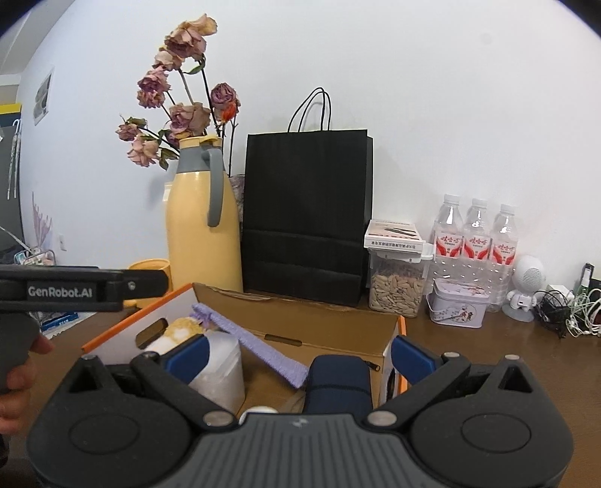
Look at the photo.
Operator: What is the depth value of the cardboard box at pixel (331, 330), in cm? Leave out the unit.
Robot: 38.5
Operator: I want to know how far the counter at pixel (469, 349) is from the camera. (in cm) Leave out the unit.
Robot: 38.2
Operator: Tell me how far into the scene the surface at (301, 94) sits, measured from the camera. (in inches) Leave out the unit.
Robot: 21.7
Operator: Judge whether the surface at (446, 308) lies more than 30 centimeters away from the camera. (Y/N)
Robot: Y
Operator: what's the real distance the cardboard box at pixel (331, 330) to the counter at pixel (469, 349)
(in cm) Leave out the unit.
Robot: 23.5
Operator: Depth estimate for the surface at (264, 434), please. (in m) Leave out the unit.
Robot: 0.051
